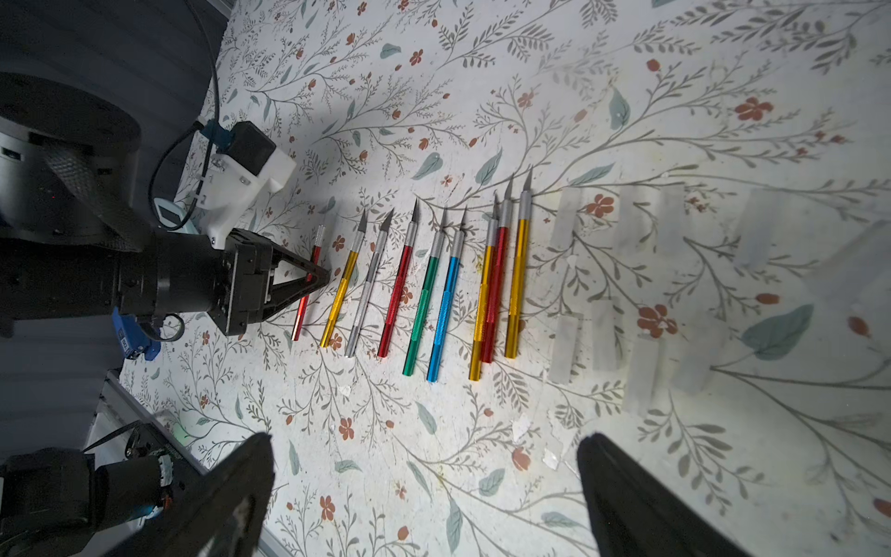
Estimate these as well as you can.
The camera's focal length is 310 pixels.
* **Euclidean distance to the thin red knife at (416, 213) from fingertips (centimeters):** 21.6
